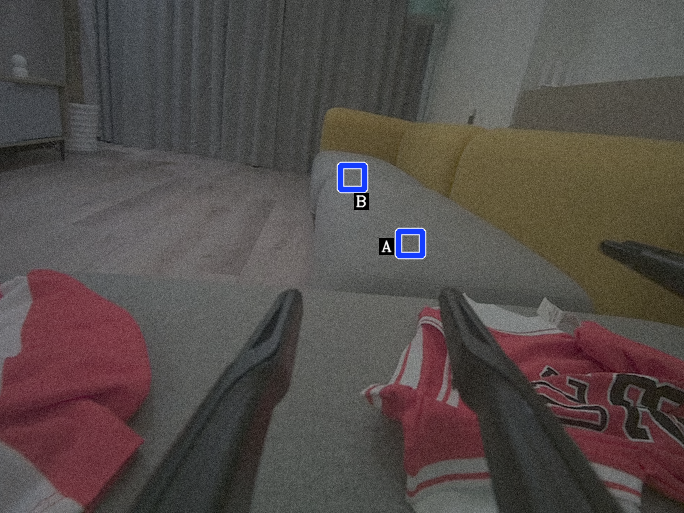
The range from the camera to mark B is 4.9 ft.
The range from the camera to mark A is 2.4 ft.
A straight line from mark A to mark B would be 2.8 ft long.
